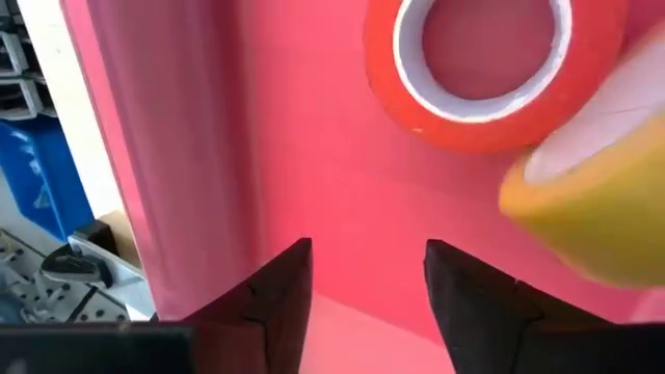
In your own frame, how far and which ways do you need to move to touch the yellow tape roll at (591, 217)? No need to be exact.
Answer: right 4 cm, up 3 cm, back 4 cm
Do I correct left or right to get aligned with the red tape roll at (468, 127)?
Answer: right
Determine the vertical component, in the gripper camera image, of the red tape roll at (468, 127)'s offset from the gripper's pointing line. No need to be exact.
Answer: up 4 cm
